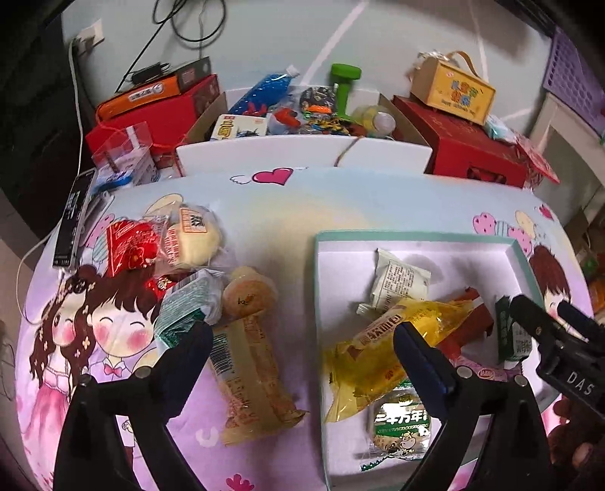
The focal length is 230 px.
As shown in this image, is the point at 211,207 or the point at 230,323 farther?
the point at 211,207

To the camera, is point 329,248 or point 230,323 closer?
point 230,323

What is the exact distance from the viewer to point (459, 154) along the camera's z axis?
0.335 m

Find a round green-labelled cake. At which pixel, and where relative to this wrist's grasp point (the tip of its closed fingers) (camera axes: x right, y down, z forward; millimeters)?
(402, 426), offset (73, 85, -6)

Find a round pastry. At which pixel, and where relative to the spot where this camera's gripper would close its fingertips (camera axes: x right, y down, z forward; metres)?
[247, 291], offset (-0.042, -0.010, 0.049)

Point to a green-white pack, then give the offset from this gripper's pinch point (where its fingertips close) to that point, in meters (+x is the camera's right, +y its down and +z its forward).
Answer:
[188, 305], offset (-0.081, -0.002, 0.020)

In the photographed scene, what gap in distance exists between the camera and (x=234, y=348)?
0.148 m

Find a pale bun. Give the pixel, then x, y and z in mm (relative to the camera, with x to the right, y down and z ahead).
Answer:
(197, 237), at (-92, -20, 190)

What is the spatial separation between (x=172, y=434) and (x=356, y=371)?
0.162 m

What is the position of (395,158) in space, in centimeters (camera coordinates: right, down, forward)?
(14.4, -15.7, 31.3)

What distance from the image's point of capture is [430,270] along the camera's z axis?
21.9cm

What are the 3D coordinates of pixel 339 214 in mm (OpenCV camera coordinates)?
(44, -52, 261)

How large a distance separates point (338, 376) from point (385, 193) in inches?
9.46

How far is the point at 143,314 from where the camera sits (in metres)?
0.187

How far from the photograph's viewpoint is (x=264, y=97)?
0.419 meters

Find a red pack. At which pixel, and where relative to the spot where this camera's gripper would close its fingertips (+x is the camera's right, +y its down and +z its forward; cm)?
[129, 244], offset (-17.3, -5.0, 5.8)

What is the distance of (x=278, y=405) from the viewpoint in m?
0.127

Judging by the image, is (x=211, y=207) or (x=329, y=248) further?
(x=211, y=207)

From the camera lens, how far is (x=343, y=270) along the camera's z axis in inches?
8.59

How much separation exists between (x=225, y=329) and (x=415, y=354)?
0.132 meters

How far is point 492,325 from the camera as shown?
0.157 m

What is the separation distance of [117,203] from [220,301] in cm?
28.4

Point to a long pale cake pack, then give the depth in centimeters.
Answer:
[248, 374], 13.5 centimeters
